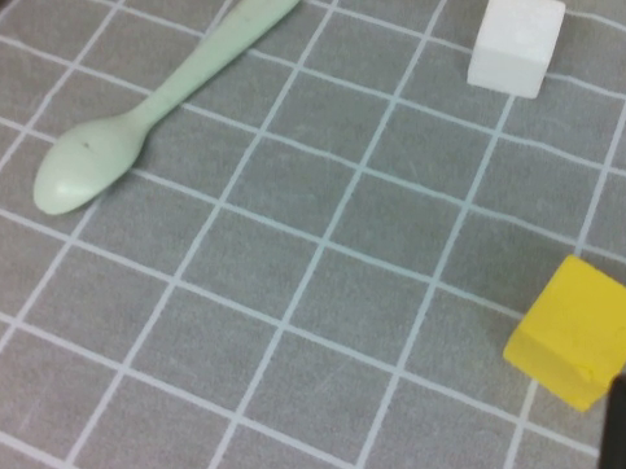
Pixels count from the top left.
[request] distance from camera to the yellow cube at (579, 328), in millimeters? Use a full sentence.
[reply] From the lens, the yellow cube at (579, 328) is about 261 mm away.
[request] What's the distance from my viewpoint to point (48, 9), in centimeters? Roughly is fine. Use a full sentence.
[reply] The estimated depth of point (48, 9) from the camera is 38 cm.
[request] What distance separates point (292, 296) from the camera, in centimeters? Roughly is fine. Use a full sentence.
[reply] In camera coordinates, point (292, 296) has a depth of 31 cm.
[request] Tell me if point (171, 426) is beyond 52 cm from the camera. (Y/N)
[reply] N
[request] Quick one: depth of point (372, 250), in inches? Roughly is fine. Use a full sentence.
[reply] The depth of point (372, 250) is 12 in.
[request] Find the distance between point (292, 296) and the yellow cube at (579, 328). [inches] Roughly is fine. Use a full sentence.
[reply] The Euclidean distance from point (292, 296) to the yellow cube at (579, 328) measures 4 in.
